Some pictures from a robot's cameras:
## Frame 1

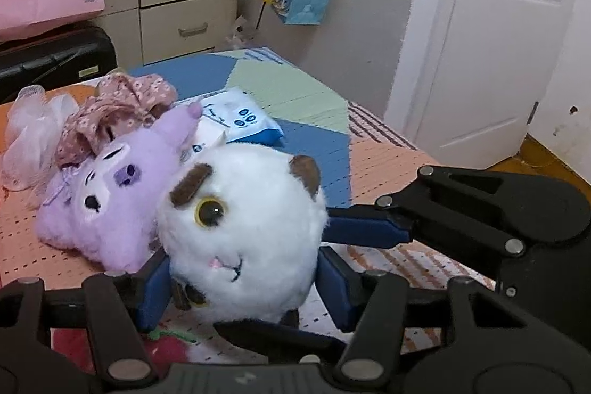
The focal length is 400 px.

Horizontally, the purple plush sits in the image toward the left.
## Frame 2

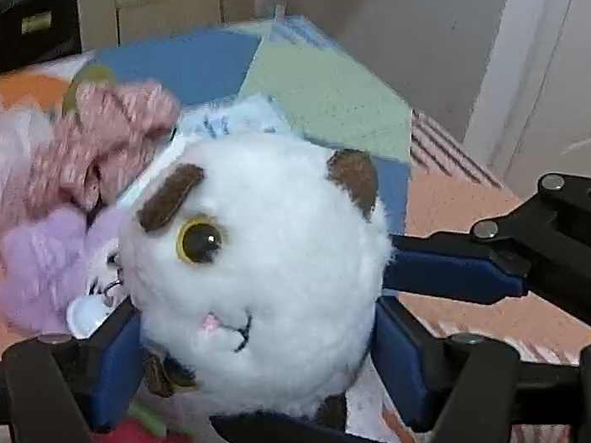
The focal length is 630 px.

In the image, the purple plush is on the left.
